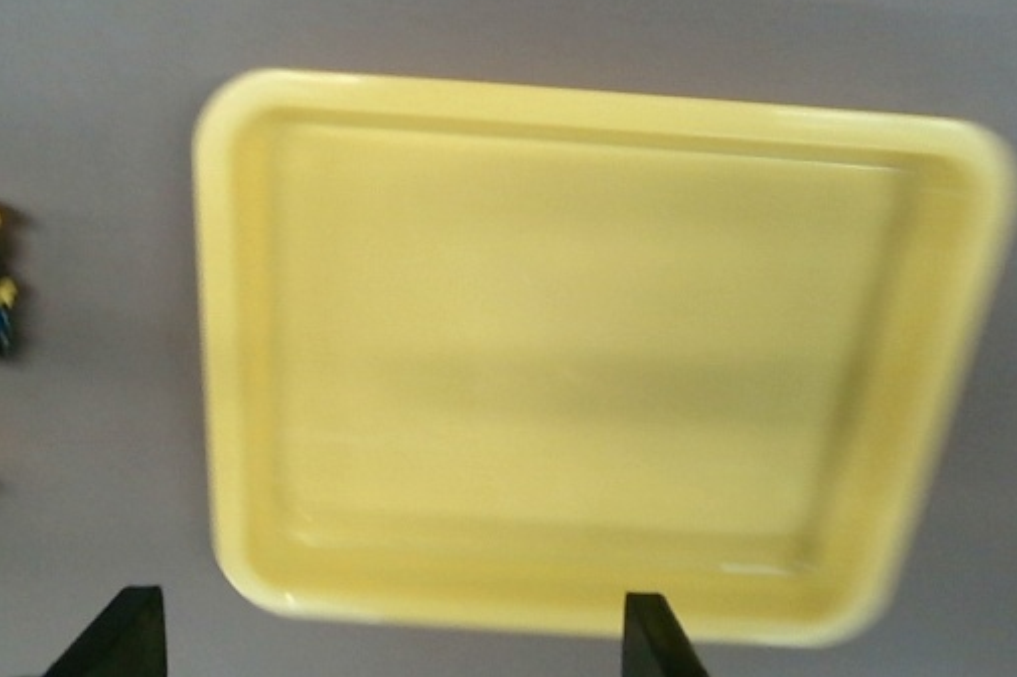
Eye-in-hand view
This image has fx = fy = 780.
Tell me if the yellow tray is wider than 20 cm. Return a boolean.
True
